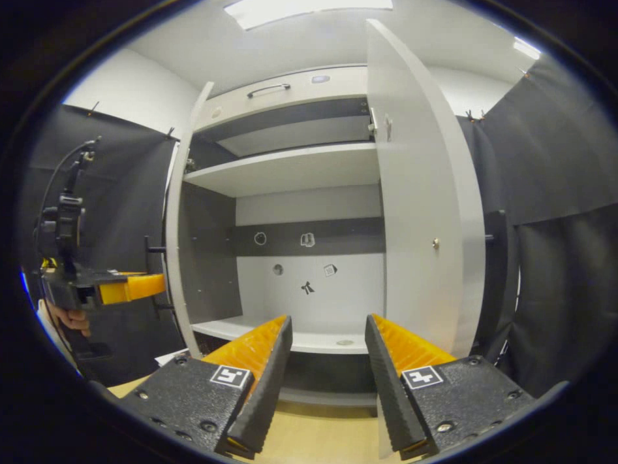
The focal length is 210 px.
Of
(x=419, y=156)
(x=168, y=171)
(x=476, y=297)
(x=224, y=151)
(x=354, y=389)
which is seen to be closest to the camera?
(x=476, y=297)

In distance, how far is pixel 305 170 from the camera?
1.538 feet

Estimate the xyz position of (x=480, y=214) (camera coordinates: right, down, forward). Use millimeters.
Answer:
(85, -11, 78)

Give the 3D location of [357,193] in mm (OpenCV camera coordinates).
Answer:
(147, -136, 618)

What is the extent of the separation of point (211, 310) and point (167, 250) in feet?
0.877

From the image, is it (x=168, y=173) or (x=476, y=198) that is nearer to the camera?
(x=476, y=198)

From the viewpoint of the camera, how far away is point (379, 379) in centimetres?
7.8

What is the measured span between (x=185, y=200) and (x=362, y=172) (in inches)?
18.62

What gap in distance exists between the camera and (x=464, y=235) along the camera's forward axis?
8.1 cm

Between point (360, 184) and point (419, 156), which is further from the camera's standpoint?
point (360, 184)

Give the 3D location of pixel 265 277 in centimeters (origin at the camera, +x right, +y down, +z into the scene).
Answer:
(-15.2, 17.8, 70.4)

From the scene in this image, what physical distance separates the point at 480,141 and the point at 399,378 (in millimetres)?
996

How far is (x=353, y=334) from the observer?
1.549ft

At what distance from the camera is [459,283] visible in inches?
3.25

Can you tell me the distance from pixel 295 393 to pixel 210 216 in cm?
65.2

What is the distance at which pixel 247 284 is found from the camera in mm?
712

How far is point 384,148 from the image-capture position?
0.901 ft

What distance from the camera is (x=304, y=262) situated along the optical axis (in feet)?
2.182

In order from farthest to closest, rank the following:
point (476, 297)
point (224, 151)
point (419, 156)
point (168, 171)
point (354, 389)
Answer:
point (168, 171) → point (224, 151) → point (354, 389) → point (419, 156) → point (476, 297)

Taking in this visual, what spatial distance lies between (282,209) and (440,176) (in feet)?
2.019

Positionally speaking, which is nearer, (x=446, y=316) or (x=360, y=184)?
(x=446, y=316)

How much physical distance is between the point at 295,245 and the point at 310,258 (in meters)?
0.069

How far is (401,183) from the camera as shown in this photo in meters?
0.202
